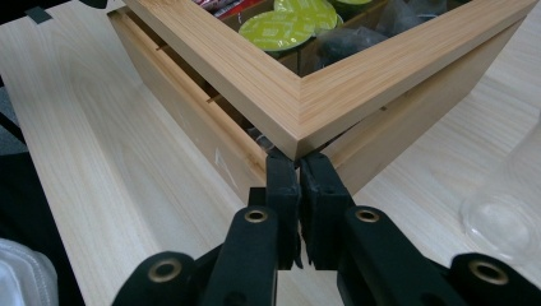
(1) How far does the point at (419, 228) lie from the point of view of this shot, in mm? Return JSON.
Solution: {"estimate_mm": 188}
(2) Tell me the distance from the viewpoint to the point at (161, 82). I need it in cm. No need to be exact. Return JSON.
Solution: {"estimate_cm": 20}
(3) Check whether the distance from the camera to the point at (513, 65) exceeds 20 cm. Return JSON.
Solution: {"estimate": true}
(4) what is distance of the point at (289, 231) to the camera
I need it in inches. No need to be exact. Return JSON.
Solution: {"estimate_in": 3}
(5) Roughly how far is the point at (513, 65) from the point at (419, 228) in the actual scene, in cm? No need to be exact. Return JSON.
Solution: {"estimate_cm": 22}
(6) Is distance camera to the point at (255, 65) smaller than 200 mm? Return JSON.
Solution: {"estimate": true}
